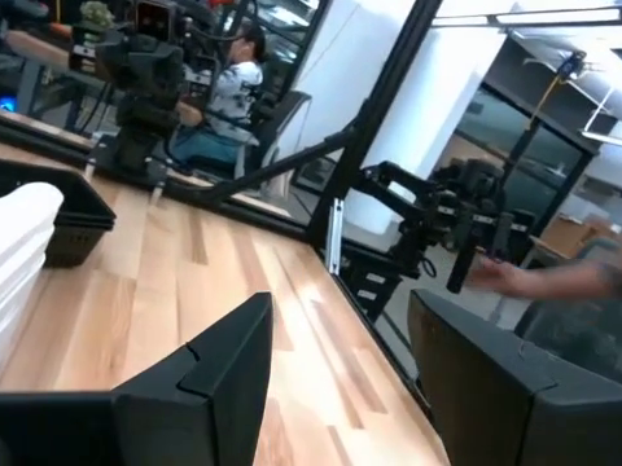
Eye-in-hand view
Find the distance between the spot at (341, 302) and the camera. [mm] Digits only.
663

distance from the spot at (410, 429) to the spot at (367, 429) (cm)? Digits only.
5.9

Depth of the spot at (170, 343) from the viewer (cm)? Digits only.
38.2

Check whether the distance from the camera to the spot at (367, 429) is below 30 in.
Yes.

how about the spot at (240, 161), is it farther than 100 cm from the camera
Yes.

